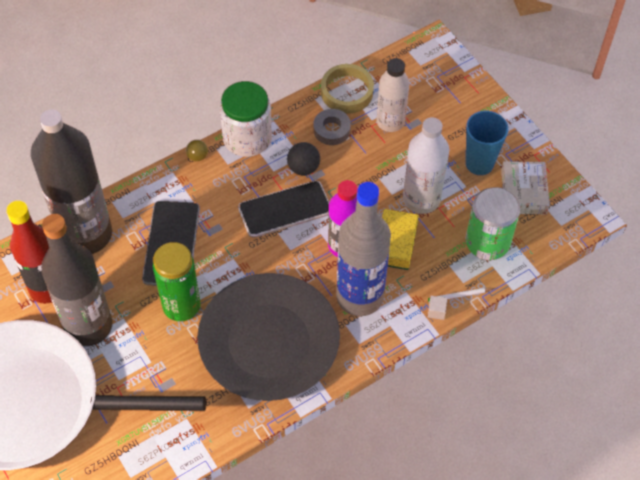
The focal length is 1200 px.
**Question:** What's the distance from my viewpoint to the surface at 489,132 (metres)? Tell me briefly.
**Answer:** I'd estimate 2.00 m.

**Question:** Is the bottle at 28,250 or the surface at 365,74 the nearer one? Tell me briefly.
**Answer:** The bottle at 28,250 is closer.

**Question:** What depth would a depth sensor at the camera report for the sponge at 400,237 (metres)? Tell me briefly.
**Answer:** It's 1.92 m away.

**Question:** Nearer to camera: the surface at 272,406, or the surface at 211,99? Tell me briefly.
**Answer:** The surface at 272,406, by the look of it.

**Question:** please estimate depth for the surface at 282,382
(in metres) Tell me briefly.
**Answer:** Roughly 1.82 m.

**Question:** Looking at this photo, what's the depth of the surface at 494,450 (metres)? Tell me briefly.
**Answer:** Maybe 2.56 m.

**Question:** Find the distance between the surface at 330,43 and the camera. (in metres) Tell me briefly.
**Answer:** Looks like 3.14 m.

